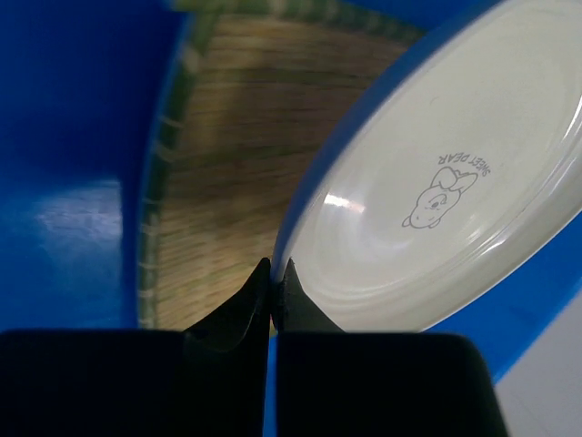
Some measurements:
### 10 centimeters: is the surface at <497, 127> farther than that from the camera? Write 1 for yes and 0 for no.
1

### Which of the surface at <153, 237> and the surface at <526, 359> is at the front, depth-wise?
The surface at <153, 237>.

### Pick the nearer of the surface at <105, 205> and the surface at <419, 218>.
The surface at <105, 205>.

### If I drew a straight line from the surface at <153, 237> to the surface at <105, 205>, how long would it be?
2.3 centimeters.

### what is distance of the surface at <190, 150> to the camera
13.6 centimeters.

